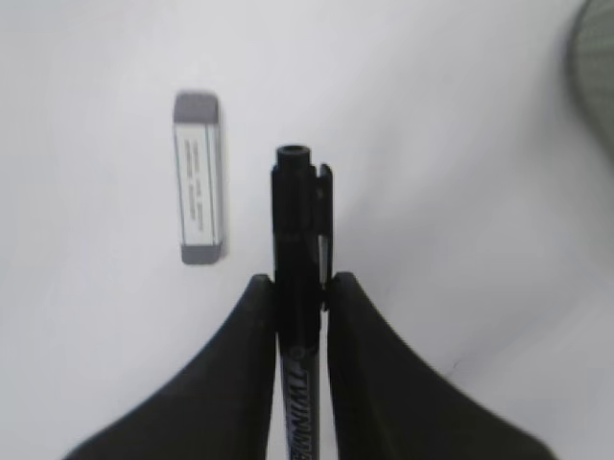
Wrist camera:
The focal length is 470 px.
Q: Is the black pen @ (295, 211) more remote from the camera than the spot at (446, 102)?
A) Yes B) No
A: B) No
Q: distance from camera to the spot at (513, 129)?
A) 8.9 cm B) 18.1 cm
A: B) 18.1 cm
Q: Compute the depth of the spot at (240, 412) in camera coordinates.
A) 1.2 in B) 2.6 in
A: B) 2.6 in
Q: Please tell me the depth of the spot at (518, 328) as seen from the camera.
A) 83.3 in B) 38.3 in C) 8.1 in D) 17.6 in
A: C) 8.1 in
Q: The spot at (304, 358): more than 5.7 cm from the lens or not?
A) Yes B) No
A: A) Yes
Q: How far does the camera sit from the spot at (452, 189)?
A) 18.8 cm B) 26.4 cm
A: A) 18.8 cm
